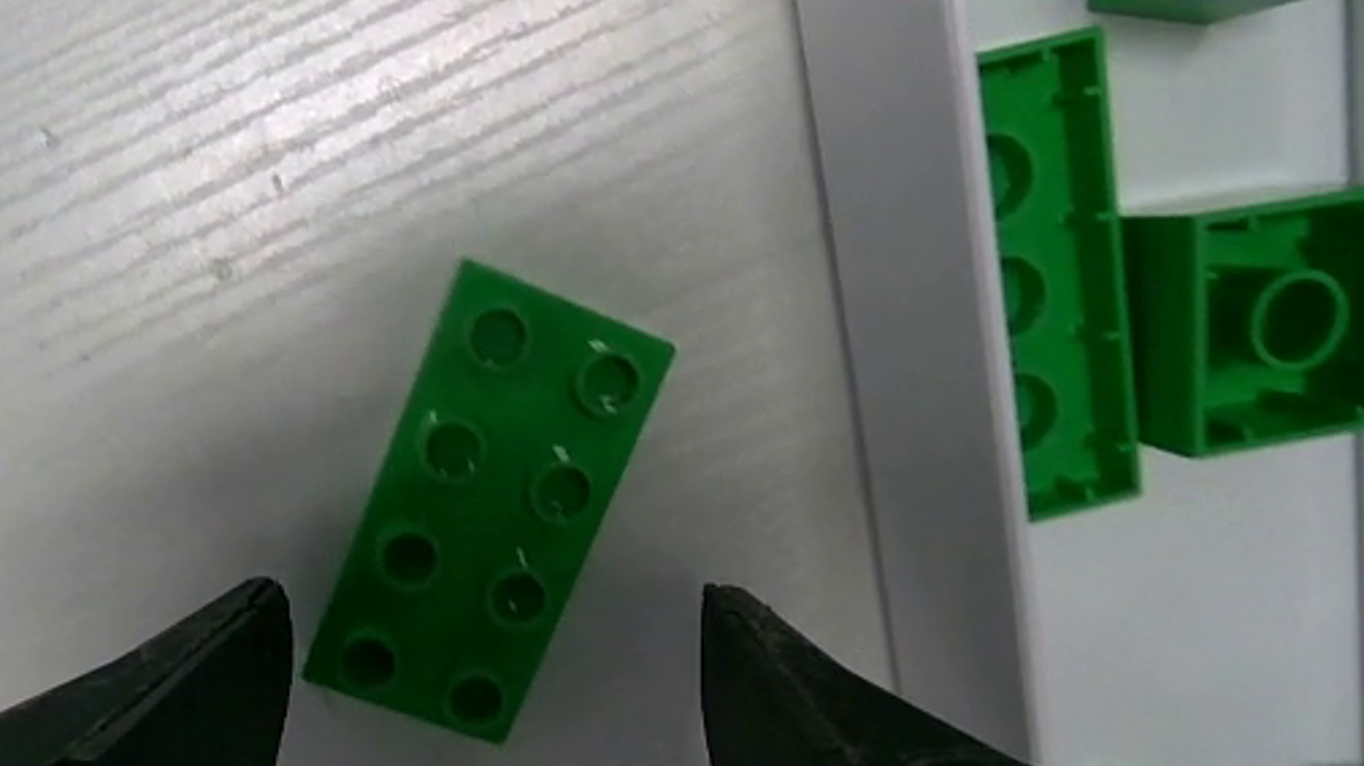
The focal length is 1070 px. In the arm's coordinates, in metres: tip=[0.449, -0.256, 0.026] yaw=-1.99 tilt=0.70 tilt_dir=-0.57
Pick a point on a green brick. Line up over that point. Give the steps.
Green brick: pixel (491, 499)
Going straight down, the gripper lands at: (491, 608)
Error right in the picture ≈ -0.001 m
Error up in the picture ≈ 0.016 m
Picture right, in the arm's axes = (cos(yaw), sin(yaw)) = (cos(-1.99), sin(-1.99)) = (-0.407, -0.913)
Picture up, in the arm's axes = (-sin(yaw), cos(yaw)) = (0.913, -0.407)
Move = error right × picture right + error up × picture up = -0.001 × (-0.407, -0.913) + 0.016 × (0.913, -0.407) = (0.015, -0.006) m
New position = tip + move = (0.449, -0.256) + (0.015, -0.006) = (0.464, -0.262) m
Distance to move = √(0.015² + (-0.006)²) = 0.016 m
Lined up before moving (within 0.02 m)? 0.016 < 0.02, so yes
